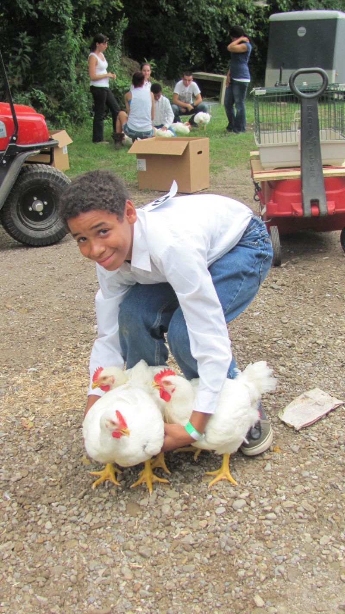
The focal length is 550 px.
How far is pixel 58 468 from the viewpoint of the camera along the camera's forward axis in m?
2.11

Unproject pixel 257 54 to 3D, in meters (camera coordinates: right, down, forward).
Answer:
(2.70, -8.04, 17.64)

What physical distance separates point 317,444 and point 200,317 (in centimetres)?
79

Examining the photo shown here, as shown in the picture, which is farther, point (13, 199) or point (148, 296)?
point (13, 199)

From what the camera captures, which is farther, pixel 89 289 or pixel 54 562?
pixel 89 289

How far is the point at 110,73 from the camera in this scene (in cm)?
923

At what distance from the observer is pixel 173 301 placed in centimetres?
214

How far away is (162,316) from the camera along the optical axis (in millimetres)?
2146

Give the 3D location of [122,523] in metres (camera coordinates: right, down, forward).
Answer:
(-0.17, 0.72, 1.85)

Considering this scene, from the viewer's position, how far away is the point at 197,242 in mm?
1793

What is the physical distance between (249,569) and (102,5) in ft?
39.2

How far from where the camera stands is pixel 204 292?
174 cm

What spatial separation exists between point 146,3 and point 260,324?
14.0 m

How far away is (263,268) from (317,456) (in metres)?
0.75

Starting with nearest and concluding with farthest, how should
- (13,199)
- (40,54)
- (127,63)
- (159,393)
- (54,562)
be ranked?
(54,562), (159,393), (13,199), (40,54), (127,63)

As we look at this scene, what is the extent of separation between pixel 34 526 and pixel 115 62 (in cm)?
1228

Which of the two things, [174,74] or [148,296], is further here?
[174,74]

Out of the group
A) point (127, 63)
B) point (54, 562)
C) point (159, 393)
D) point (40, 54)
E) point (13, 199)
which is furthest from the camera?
point (127, 63)

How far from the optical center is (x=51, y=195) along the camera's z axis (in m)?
4.66

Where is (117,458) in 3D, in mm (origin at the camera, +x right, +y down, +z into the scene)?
(-184, 512, 1865)

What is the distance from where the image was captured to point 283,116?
240 inches

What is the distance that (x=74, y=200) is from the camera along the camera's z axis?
1.71 meters

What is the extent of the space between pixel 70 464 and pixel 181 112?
9574 mm
